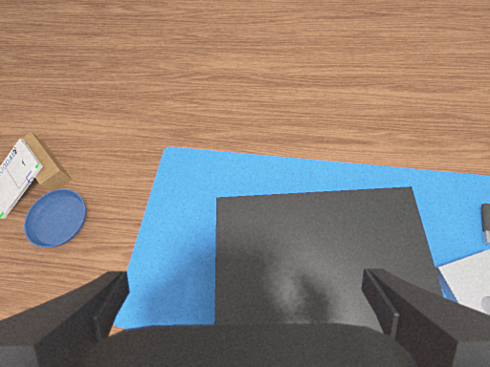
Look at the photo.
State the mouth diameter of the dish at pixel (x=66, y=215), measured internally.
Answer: ~82 mm
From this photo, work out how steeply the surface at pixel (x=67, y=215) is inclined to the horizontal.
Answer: ~0°
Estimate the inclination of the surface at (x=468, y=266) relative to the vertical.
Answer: ~90°
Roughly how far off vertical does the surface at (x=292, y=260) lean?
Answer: ~90°
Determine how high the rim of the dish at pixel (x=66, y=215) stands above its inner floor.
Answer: ~12 mm
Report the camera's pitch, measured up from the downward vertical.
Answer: ~26°
